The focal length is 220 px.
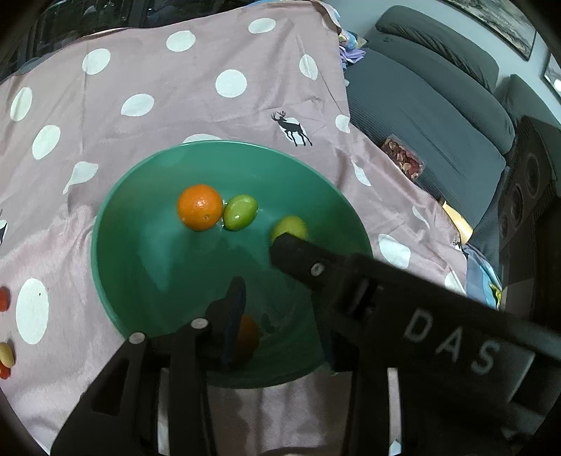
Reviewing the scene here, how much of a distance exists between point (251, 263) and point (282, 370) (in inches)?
4.78

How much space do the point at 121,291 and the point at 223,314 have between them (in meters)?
0.084

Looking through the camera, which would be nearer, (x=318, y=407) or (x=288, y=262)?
(x=288, y=262)

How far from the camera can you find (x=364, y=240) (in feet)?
0.538

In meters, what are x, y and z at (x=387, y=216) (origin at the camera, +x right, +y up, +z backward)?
(0.193, 0.025, -0.358)

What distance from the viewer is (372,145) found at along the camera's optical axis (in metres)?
0.494

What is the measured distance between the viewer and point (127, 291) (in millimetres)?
116

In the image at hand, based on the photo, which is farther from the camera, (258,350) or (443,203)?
(443,203)

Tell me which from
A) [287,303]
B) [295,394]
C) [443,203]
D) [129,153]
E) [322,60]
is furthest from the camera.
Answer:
[443,203]

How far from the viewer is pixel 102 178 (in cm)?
18.7

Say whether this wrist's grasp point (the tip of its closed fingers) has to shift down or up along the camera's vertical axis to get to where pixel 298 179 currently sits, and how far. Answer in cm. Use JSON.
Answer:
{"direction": "up", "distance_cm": 8.6}

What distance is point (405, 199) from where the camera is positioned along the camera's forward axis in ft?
1.459

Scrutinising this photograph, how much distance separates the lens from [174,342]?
63 millimetres

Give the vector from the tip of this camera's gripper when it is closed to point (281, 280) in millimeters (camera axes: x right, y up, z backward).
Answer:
(1, -14, -75)

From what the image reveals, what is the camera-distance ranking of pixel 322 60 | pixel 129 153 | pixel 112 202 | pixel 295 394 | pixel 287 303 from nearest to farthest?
1. pixel 112 202
2. pixel 295 394
3. pixel 287 303
4. pixel 129 153
5. pixel 322 60

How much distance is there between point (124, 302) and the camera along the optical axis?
10.2 centimetres

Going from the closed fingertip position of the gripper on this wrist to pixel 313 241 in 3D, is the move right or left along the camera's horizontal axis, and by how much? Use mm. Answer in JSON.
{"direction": "right", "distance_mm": 34}

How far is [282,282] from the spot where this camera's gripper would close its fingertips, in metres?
0.075

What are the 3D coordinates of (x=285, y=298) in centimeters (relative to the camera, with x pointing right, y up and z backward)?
(0.4, -6.4, -19.3)

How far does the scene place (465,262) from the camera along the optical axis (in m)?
0.376

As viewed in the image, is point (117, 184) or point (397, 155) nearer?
point (117, 184)

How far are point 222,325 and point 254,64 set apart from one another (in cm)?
49.2

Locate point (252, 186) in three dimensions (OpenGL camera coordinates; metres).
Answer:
(-0.031, 0.046, -0.228)

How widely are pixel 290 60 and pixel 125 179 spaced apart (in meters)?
0.445

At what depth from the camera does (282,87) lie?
1.298ft

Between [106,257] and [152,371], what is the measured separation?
3.41 inches

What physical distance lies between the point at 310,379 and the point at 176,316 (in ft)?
0.405
